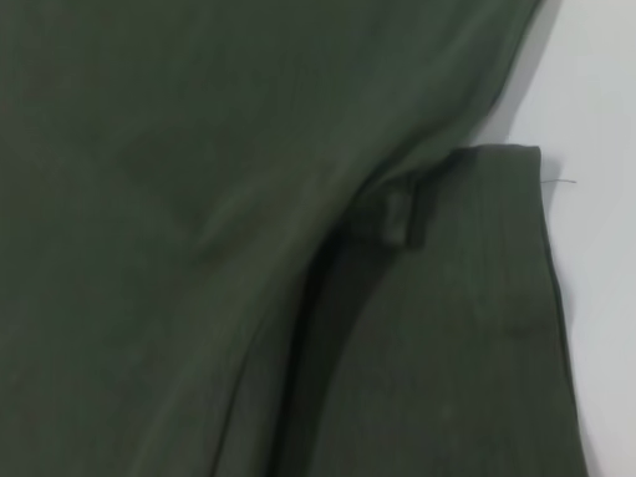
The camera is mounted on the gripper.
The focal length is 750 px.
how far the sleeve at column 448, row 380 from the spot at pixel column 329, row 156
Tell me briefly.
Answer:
Best guess: 9.0 cm.
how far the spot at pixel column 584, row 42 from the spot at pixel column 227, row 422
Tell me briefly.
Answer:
Best guess: 19.1 cm.
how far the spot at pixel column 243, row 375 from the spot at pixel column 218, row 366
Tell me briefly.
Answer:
Best guess: 0.9 cm.
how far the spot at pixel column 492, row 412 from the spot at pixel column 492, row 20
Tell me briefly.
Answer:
Best guess: 14.8 cm.
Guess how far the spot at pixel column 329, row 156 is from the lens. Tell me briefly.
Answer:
About 27.2 cm from the camera.
